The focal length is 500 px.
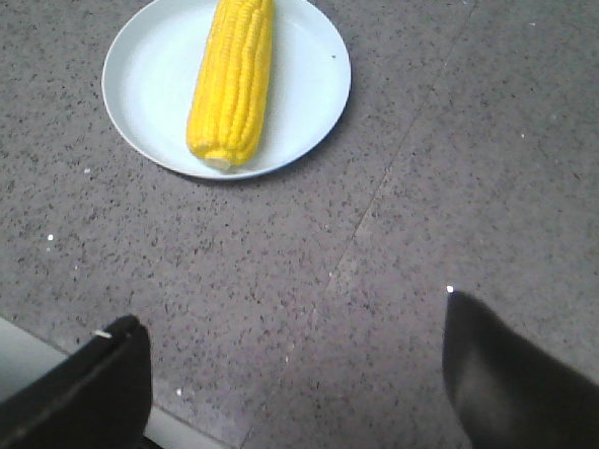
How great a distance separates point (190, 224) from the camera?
1.140 feet

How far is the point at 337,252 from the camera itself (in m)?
0.342

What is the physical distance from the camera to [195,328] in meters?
0.320

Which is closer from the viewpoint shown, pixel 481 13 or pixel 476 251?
pixel 476 251

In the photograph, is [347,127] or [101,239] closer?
[101,239]

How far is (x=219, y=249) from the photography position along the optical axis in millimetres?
341

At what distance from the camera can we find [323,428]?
0.300m

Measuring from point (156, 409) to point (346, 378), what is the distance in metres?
0.116

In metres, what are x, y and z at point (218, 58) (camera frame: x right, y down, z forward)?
(-0.057, -0.117, 0.347)

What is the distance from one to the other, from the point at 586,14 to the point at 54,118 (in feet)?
1.475

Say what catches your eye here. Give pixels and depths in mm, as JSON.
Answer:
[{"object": "corn", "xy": [231, 72], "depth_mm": 341}]

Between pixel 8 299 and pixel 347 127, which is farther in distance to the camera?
pixel 347 127

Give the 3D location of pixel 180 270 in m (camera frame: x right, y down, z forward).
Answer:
(-0.080, 0.031, 0.335)

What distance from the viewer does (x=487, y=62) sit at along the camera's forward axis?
41.1 centimetres

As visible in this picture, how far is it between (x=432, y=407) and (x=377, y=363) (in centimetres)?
4.0

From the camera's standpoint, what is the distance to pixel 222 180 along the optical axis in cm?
36.2

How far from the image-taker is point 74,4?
42.1cm

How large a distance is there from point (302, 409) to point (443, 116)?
24.0 centimetres
